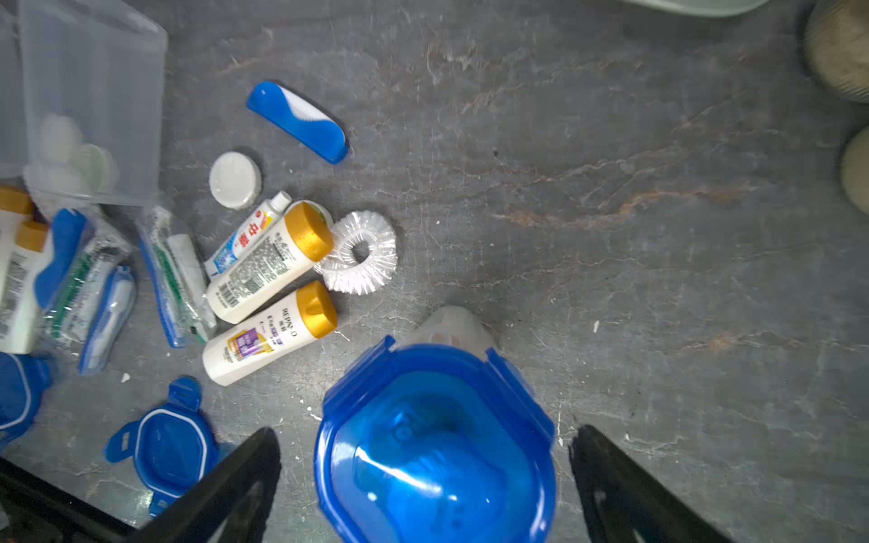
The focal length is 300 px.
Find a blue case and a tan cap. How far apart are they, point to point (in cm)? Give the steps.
Blue case: at (276, 102), depth ≈ 25.9 cm
Tan cap: at (318, 311), depth ≈ 24.3 cm
Offset across the image ≈ 17.0 cm
Depth offset = 25.9 - 24.3 = 1.6 cm
Distance = √(offset across the image² + depth offset²) = √(17.0² + 1.6²) = 17.1 cm
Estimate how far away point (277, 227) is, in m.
0.235
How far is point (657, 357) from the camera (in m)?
0.227
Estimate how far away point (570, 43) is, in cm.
23.0
